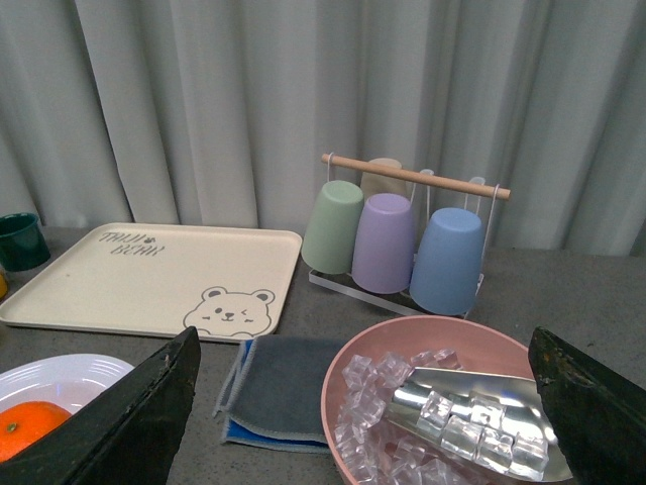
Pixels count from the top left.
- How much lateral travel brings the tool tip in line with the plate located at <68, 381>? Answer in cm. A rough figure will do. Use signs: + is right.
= -28
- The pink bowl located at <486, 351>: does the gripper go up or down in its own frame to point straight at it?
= down
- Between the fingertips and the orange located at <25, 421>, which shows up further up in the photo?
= the fingertips
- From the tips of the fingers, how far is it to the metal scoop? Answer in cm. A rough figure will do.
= 27
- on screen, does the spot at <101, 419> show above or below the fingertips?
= below
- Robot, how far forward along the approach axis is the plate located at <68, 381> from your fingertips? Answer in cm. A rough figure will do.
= 21
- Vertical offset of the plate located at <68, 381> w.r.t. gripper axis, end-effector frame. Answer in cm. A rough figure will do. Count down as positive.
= +26
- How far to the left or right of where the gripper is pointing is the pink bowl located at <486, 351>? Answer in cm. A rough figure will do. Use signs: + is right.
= +14
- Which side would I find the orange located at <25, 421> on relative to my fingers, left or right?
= left
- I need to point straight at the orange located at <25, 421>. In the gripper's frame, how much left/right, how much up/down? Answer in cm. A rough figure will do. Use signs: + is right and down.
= -26, +23
